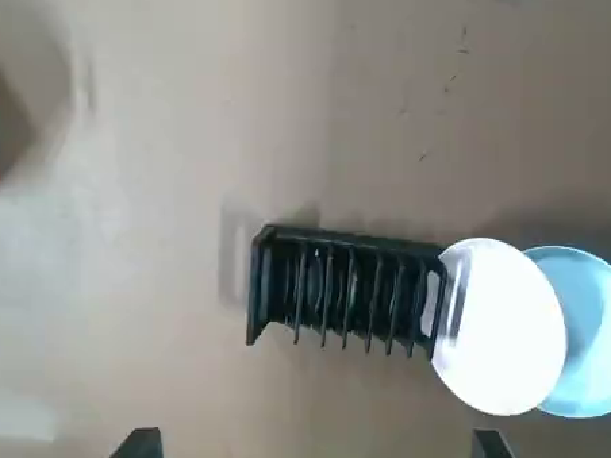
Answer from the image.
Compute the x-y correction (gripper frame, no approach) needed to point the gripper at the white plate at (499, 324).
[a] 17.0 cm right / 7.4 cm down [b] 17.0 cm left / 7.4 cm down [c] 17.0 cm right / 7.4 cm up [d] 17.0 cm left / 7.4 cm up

a

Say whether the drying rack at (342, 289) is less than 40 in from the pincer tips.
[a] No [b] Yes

b

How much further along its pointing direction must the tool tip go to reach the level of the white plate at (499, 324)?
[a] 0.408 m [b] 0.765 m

a

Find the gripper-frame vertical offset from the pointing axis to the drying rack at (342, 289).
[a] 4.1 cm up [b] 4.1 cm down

b

